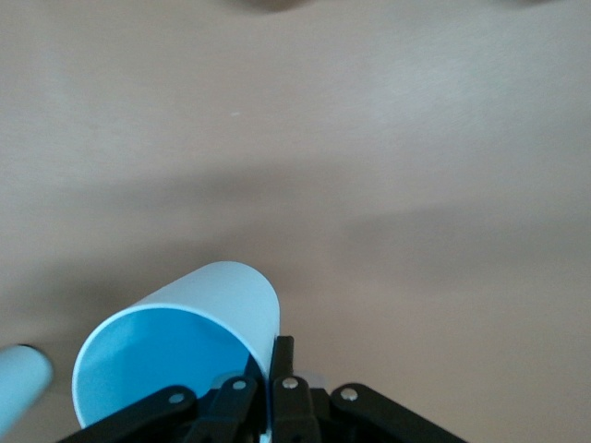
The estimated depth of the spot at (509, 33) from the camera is 27.7 centimetres.
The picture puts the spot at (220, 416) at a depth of 9.5 centimetres.
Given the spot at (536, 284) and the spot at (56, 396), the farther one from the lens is the spot at (56, 396).
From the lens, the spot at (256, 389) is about 11.7 centimetres away.
